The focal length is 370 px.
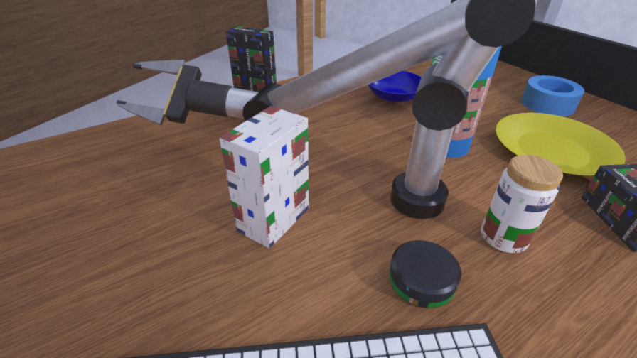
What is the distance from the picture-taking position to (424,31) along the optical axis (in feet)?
1.428

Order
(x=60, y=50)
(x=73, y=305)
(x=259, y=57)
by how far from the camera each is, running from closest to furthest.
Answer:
1. (x=73, y=305)
2. (x=259, y=57)
3. (x=60, y=50)

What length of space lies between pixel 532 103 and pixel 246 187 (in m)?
0.716

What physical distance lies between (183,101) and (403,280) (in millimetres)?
471

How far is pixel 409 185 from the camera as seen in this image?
561 mm

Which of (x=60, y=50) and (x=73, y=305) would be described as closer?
(x=73, y=305)

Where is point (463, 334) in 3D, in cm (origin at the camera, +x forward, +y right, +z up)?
(40.6, 16.0, -17.1)

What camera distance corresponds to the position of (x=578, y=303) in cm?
45.6

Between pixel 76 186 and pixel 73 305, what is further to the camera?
pixel 76 186

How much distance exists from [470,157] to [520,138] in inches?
5.21

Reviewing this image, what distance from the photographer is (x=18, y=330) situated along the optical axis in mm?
423

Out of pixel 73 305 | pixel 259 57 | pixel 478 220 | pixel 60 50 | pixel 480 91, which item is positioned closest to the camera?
pixel 73 305

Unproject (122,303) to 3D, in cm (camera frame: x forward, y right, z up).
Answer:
(45.1, -23.9, -15.2)

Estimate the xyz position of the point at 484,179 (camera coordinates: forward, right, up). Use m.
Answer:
(0.649, 0.292, -0.001)

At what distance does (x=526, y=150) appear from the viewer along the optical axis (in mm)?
715

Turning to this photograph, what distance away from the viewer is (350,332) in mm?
425

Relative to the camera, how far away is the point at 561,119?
774 mm

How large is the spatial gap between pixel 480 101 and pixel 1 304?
0.746 meters

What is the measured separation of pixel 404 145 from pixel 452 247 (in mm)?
263

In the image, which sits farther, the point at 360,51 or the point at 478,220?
the point at 478,220

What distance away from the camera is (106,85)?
251.1 centimetres

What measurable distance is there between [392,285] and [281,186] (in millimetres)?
190

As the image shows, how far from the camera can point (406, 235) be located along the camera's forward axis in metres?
0.543
